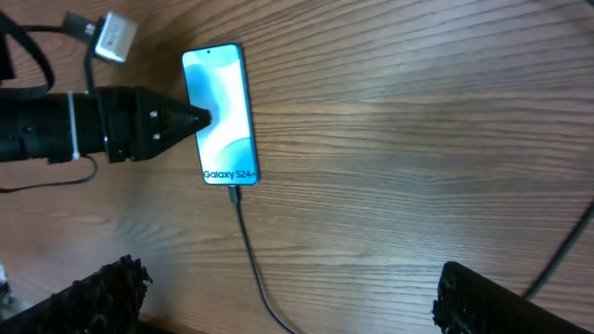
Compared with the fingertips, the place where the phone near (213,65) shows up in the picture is higher.
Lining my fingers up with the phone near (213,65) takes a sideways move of 9.0cm left.
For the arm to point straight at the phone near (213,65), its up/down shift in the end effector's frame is 3.5cm up.
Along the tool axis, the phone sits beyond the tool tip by 27.3cm.
